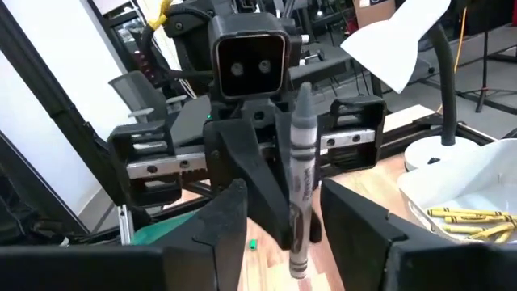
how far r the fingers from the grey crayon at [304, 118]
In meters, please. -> 0.036
